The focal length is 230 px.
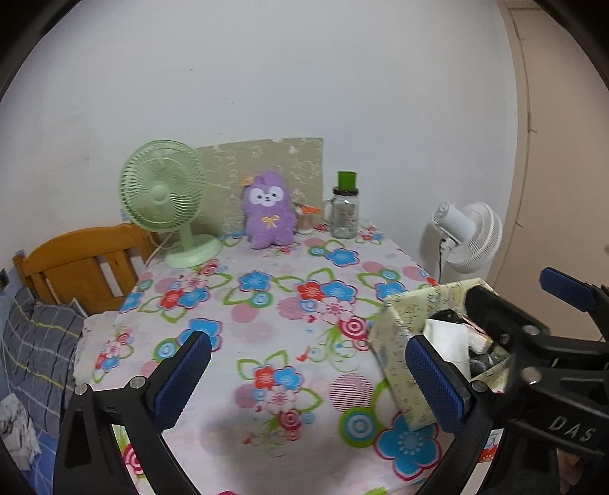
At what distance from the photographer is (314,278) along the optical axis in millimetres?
493

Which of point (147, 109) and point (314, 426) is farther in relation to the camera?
point (147, 109)

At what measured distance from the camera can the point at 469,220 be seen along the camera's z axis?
693 millimetres

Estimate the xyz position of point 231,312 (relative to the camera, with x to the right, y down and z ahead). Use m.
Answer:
(-0.136, 0.083, 0.406)

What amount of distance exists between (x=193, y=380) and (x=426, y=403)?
0.211m

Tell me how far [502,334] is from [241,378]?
30.6 centimetres

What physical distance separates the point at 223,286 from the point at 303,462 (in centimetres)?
37.7

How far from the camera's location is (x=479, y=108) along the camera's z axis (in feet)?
2.064

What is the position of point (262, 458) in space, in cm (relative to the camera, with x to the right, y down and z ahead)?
(-4.9, 21.3, 19.2)

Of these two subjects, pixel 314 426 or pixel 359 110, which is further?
pixel 359 110

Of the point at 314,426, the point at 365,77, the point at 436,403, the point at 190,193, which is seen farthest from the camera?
the point at 365,77

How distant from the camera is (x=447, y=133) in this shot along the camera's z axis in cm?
67.9

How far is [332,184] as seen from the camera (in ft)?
2.349

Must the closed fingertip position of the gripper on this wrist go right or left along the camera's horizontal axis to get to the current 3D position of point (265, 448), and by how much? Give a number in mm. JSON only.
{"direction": "left", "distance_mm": 47}

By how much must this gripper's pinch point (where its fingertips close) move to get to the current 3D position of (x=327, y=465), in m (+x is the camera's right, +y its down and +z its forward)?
(0.022, 0.180, 0.055)

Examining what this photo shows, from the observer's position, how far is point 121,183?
0.367m

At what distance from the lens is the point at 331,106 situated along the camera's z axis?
0.585 m

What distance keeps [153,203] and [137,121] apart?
35.6cm

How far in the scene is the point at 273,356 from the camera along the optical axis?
32.3 centimetres

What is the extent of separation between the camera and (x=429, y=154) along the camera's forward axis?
717mm

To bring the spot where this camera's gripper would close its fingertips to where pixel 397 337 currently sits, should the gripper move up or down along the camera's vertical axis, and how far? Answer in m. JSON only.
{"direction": "down", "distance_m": 0.045}

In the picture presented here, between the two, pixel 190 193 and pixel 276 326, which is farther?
pixel 190 193

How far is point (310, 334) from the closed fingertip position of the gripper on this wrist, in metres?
0.241

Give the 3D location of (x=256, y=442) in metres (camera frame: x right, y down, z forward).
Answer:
(-0.058, 0.202, 0.210)

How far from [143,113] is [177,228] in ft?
1.330

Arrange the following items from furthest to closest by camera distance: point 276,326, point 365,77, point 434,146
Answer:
point 434,146
point 365,77
point 276,326

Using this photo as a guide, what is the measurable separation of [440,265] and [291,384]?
0.744 m
